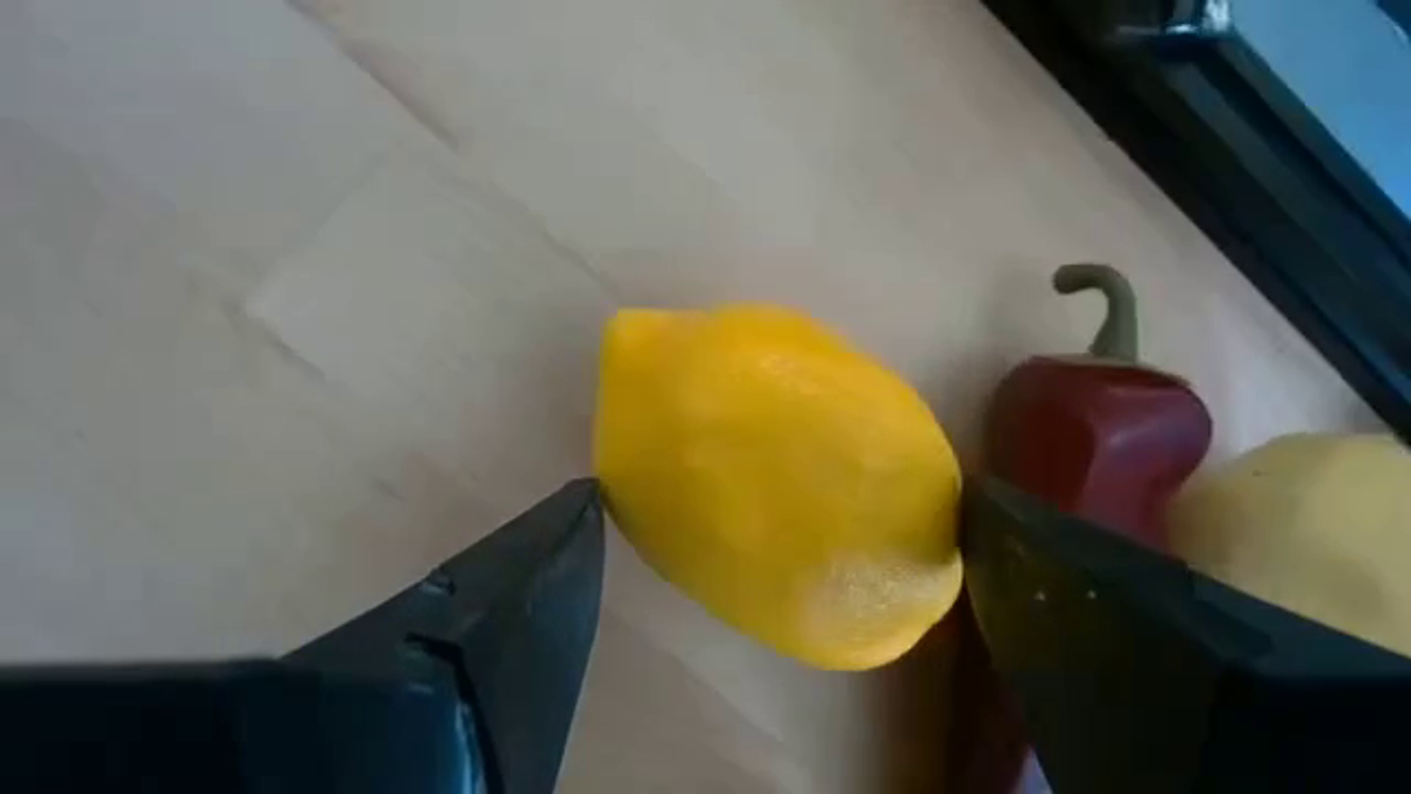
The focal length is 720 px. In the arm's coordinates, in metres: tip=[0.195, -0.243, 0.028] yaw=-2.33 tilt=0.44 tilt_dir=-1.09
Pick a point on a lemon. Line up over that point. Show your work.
Lemon: pixel (777, 479)
Where the gripper would land: (776, 518)
Gap right in the picture ≈ -0.003 m
Gap up in the picture ≈ 0.006 m
Picture right, in the arm's axes = (cos(yaw), sin(yaw)) = (cos(-2.33), sin(-2.33)) = (-0.688, -0.725)
Picture up, in the arm's axes = (-sin(yaw), cos(yaw)) = (0.725, -0.688)
Move = gap right · picture right + gap up · picture up = -0.003 · (-0.688, -0.725) + 0.006 · (0.725, -0.688) = (0.006, -0.002) m
Goal = tip + move = (0.195, -0.243) + (0.006, -0.002) = (0.201, -0.245) m
Length of the move = √(0.006² + (-0.002)²) = 0.006 m
Lined up before the move (within 0.02 m)? 0.006 < 0.02, so yes
